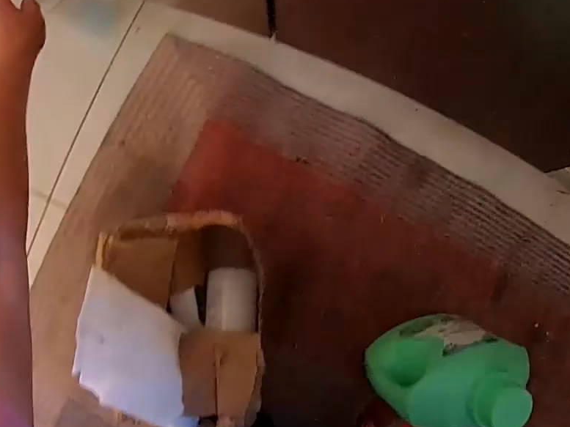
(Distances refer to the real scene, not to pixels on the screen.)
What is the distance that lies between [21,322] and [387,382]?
0.392 meters

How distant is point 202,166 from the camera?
62.9 cm

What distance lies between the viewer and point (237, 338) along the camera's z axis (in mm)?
507

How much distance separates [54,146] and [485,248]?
0.679 meters

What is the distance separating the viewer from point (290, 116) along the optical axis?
63.1 centimetres

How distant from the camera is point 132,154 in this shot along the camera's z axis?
629mm

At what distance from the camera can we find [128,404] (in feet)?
1.415

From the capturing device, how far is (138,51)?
647mm

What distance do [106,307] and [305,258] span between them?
0.917ft

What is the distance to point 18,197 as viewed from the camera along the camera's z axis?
324 millimetres

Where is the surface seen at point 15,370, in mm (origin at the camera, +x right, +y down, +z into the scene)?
(-158, 96, 223)

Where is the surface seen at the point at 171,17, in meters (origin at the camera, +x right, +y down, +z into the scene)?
(-0.169, -0.313, 0.650)

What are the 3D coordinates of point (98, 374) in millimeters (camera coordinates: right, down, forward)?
(-188, 167, 414)

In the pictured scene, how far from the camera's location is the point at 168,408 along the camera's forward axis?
0.459 meters

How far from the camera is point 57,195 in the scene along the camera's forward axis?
2.064 feet
